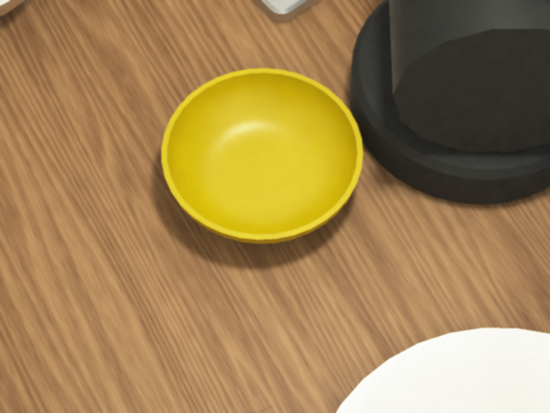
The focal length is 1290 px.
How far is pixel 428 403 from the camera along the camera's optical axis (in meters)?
0.654

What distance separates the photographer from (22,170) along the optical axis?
2.407 feet

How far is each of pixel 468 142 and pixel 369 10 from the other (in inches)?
5.61

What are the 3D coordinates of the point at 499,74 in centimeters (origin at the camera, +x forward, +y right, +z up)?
(63.1, 11.0, 6.4)

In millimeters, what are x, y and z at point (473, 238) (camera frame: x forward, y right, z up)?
(712, 109, -18)

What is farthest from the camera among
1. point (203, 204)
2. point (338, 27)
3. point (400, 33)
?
point (338, 27)

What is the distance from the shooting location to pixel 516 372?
2.167ft

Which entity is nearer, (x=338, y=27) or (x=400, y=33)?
(x=400, y=33)

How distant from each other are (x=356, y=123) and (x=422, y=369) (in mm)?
143

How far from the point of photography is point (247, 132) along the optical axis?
0.741 m

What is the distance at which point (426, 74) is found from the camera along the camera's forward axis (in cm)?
63.2

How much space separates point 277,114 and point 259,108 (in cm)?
1.1

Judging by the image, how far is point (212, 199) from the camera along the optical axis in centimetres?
71.8

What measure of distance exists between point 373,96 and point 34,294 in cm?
21.4

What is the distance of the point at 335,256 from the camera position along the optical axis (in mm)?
706

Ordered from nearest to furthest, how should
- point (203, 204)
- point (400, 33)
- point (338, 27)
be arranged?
1. point (400, 33)
2. point (203, 204)
3. point (338, 27)

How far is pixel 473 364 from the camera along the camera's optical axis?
662 mm

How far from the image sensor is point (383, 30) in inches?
29.08

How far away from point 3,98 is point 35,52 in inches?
1.44

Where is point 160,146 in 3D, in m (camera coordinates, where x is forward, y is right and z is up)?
(0.742, -0.066, 0.034)

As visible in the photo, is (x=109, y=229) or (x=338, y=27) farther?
(x=338, y=27)

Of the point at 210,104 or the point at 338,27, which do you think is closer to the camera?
the point at 210,104

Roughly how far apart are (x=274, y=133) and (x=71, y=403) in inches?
7.58
